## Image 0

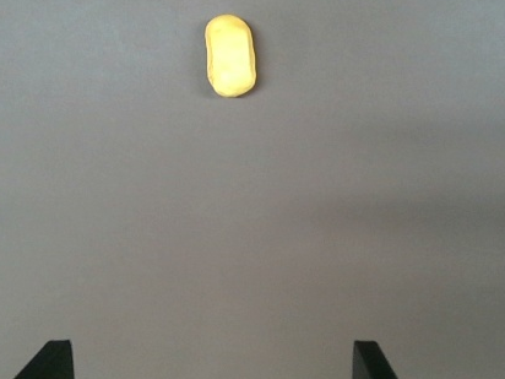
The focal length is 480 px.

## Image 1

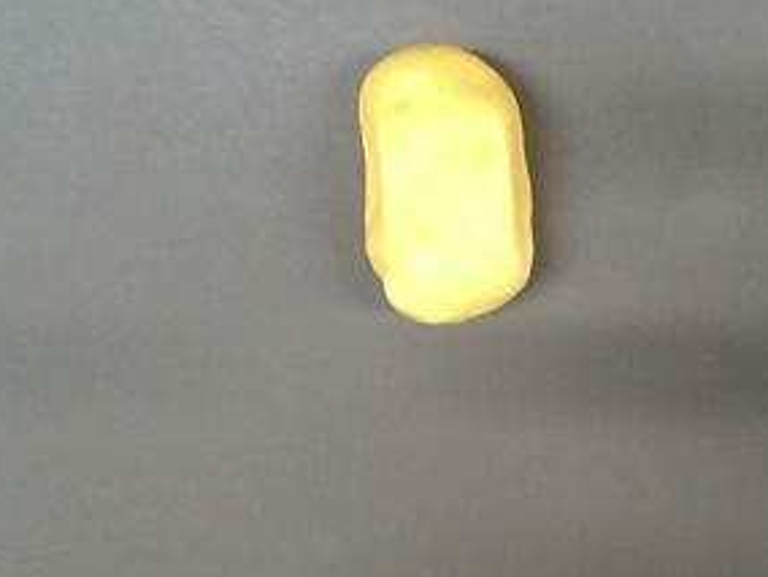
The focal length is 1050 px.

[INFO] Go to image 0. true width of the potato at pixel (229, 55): 0.056m
